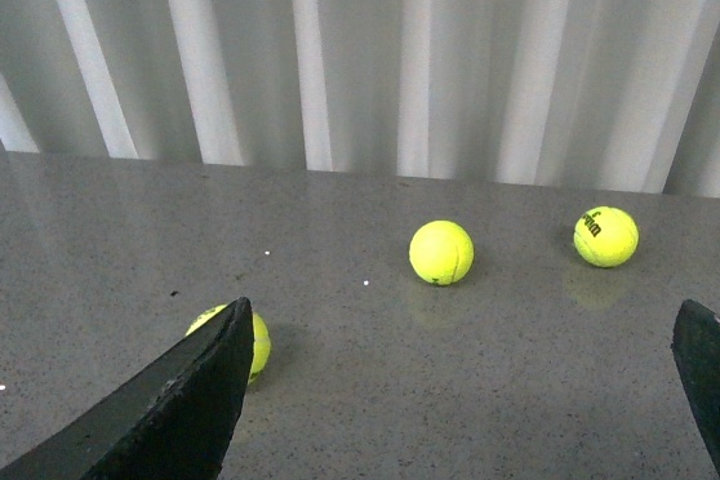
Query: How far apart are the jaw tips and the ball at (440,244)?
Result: 42.1 cm
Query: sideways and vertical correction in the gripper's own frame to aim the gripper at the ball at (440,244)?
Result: 2.0 cm right and 21.9 cm down
